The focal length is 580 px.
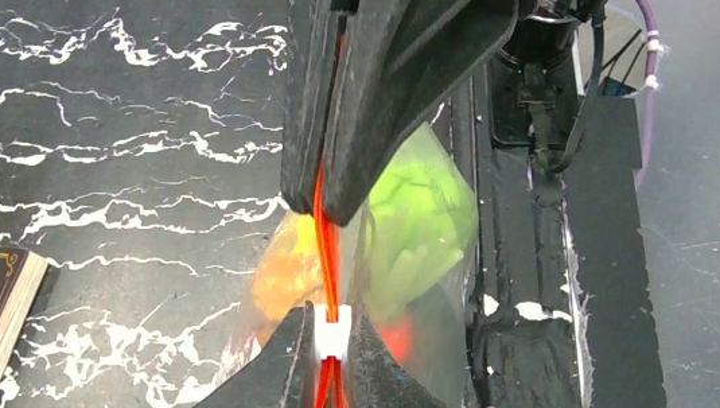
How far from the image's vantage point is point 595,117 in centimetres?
47.1

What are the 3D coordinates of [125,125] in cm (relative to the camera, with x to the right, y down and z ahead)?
(-19.0, -6.3, 47.1)

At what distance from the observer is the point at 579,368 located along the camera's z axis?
0.389 meters

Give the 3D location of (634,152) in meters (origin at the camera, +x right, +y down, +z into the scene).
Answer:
(0.211, -0.039, 0.459)

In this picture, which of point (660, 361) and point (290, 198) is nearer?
point (290, 198)

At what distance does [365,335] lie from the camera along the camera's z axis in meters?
0.120

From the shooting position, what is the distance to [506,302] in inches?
16.15

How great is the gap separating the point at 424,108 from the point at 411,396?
83 millimetres

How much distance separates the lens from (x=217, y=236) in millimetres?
431

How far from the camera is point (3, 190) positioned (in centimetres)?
44.8

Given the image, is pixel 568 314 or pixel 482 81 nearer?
pixel 568 314

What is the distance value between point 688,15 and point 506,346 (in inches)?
13.21

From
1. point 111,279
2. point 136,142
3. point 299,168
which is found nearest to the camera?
point 299,168

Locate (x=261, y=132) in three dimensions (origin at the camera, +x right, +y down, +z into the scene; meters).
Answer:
(-0.079, -0.056, 0.469)

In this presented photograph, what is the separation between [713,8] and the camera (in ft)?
1.703

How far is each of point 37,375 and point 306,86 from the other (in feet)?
1.182

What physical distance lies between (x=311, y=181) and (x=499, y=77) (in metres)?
0.373

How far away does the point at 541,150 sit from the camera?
1.462 ft

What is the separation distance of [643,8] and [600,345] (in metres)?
0.288

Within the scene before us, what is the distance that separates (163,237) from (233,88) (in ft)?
0.457

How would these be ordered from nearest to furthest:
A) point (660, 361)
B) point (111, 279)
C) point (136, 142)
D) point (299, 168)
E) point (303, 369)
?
point (303, 369) → point (299, 168) → point (660, 361) → point (111, 279) → point (136, 142)

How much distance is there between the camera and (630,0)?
522mm

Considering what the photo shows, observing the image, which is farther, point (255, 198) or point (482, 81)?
point (482, 81)
